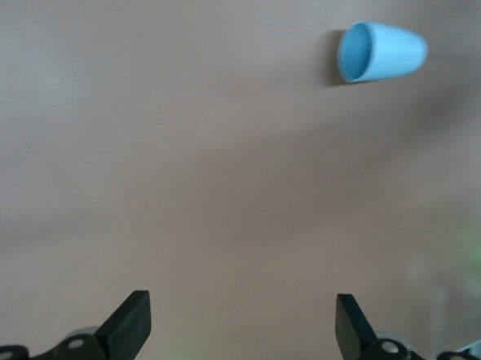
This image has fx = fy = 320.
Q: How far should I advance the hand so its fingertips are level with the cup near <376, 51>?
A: 28.0 cm
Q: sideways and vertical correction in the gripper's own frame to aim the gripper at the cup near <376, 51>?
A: Right: 16.2 cm, up: 22.8 cm
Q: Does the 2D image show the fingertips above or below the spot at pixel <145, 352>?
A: Above
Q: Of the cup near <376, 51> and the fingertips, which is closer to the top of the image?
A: The cup near <376, 51>
